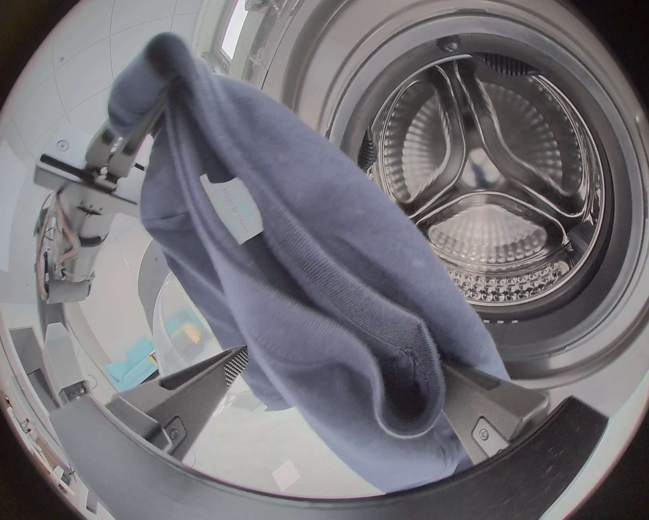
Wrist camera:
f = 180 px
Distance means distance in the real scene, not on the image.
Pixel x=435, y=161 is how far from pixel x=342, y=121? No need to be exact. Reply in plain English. My estimate is 0.30 metres.
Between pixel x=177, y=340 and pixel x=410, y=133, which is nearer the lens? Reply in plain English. The closer one is pixel x=177, y=340.
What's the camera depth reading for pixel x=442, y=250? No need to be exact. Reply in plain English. That's 0.41 metres.
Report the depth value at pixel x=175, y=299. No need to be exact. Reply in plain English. It's about 0.25 metres away.
